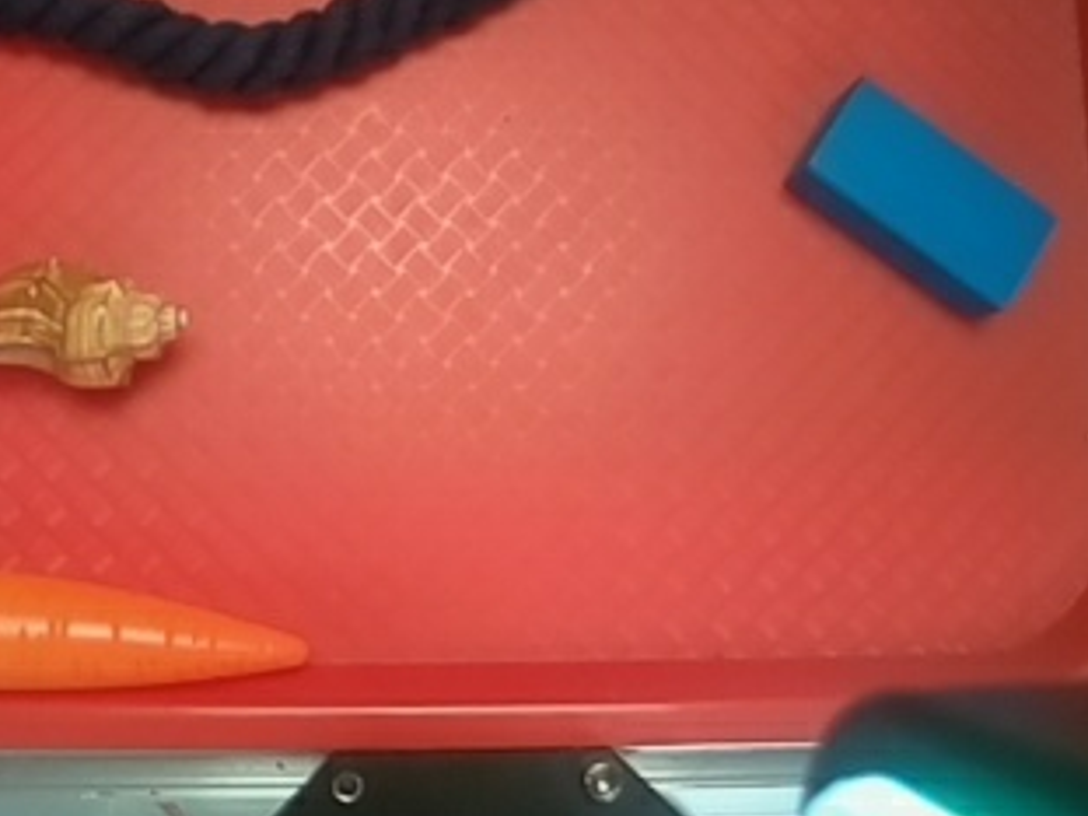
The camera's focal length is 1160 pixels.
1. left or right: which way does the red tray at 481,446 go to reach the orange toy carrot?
left
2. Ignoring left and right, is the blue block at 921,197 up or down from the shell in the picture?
up
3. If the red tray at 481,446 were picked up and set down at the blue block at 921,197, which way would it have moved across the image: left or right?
right
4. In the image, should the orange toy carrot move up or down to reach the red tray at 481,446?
up
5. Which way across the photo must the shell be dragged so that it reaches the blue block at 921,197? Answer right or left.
right
